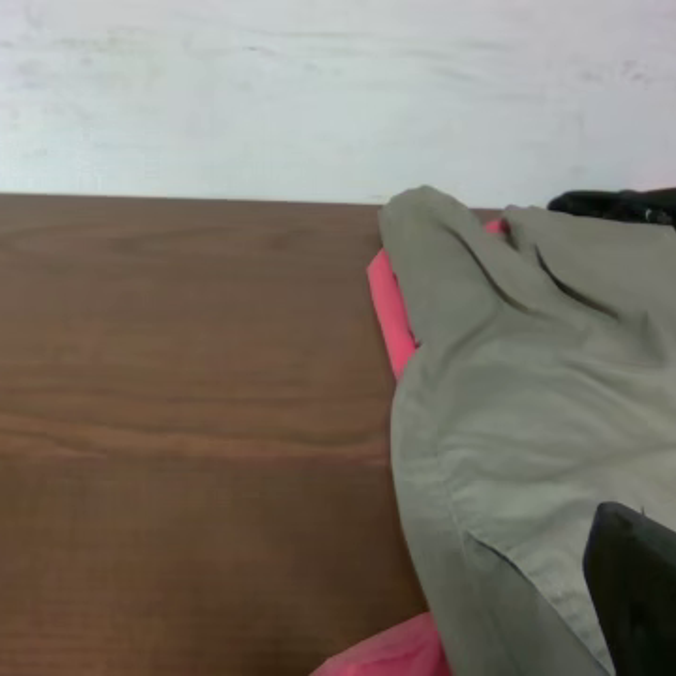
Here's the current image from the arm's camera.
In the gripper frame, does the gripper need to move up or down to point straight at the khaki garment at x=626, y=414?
down
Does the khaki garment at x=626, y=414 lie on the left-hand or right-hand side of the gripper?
right
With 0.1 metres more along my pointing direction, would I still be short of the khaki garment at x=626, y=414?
yes
